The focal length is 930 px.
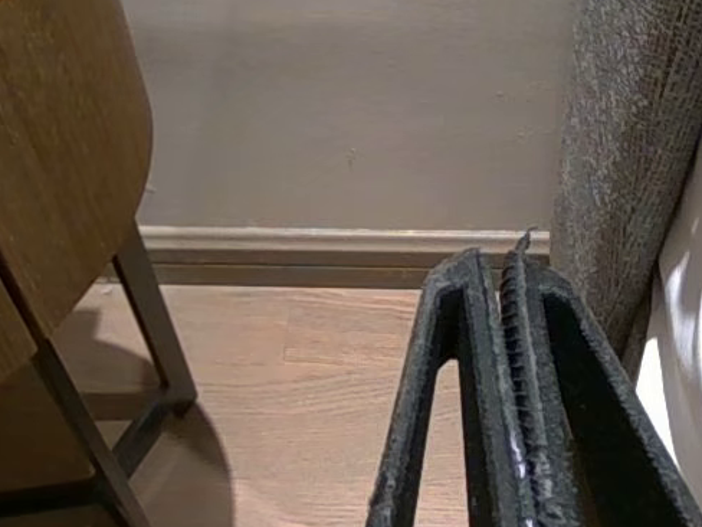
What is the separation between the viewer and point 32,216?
1.366 ft

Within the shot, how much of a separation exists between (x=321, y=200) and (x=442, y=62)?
220 millimetres

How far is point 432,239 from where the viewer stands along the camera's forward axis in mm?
967

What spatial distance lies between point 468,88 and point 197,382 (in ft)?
1.409

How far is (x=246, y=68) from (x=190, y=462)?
1.292 ft

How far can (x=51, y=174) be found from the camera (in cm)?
41.9

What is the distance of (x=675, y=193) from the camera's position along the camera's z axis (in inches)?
18.82

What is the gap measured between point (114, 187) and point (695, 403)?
30.0 cm

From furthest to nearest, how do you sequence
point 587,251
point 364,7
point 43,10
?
point 364,7 → point 587,251 → point 43,10

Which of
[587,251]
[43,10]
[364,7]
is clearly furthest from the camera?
[364,7]

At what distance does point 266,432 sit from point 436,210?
0.934 ft

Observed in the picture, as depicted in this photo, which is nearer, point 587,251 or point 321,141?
point 587,251

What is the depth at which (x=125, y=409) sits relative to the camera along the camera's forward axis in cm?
97.2

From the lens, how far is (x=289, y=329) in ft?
3.405

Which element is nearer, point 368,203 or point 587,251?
point 587,251

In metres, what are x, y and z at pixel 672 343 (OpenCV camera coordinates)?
(0.169, 0.042, 0.480)

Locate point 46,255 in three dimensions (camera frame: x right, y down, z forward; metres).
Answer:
(-0.139, -0.003, 0.432)

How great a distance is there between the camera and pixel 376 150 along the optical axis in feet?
2.919

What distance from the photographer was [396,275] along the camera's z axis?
1.013 metres

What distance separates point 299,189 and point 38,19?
0.559 meters

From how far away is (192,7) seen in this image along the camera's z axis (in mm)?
780

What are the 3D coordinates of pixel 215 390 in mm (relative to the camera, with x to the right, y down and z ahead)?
(-144, 137, 994)

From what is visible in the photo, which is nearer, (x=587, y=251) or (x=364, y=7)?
(x=587, y=251)
